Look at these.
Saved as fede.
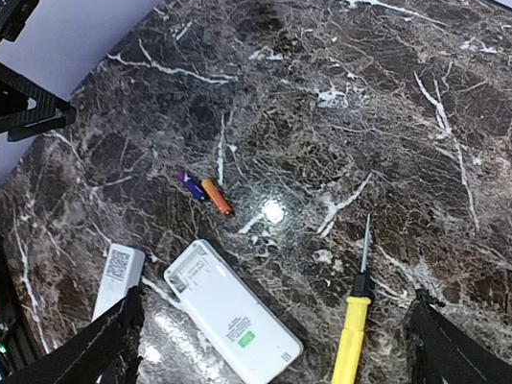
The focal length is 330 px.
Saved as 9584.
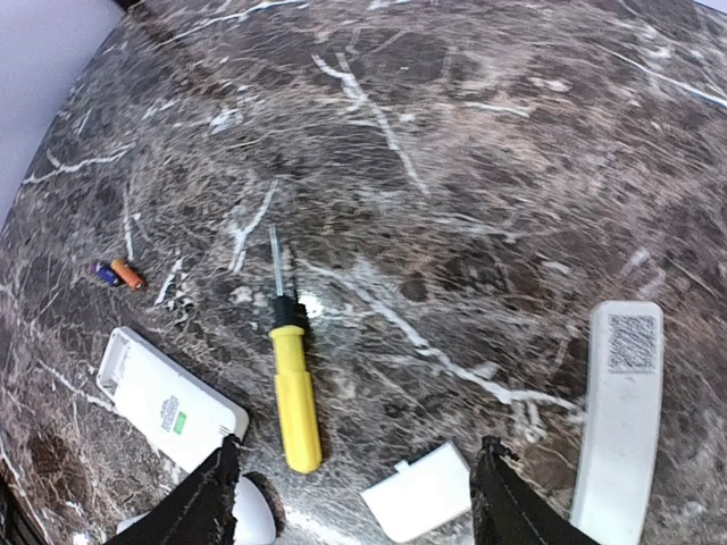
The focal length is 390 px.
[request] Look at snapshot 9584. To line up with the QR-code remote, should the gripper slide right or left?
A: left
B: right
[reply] B
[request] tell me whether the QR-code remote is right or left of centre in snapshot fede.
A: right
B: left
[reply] B
